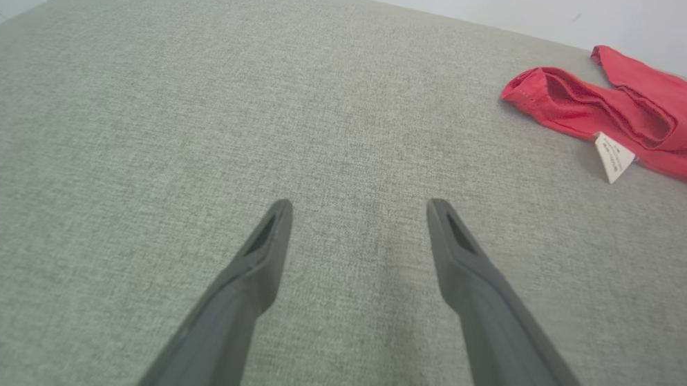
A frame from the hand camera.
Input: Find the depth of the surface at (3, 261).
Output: 0.124 m
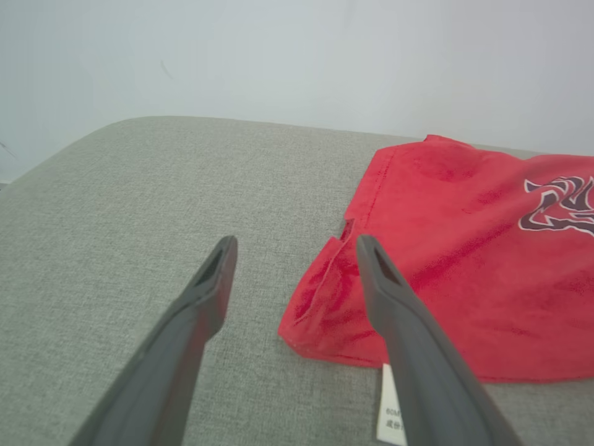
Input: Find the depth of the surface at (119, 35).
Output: 0.529 m
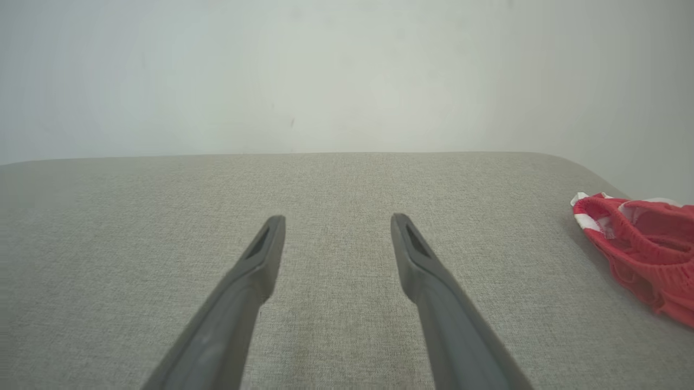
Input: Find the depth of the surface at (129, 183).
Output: 0.332 m
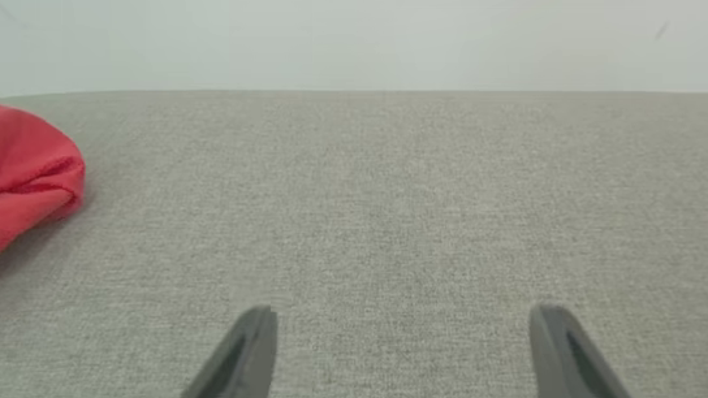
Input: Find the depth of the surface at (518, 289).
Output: 0.231 m
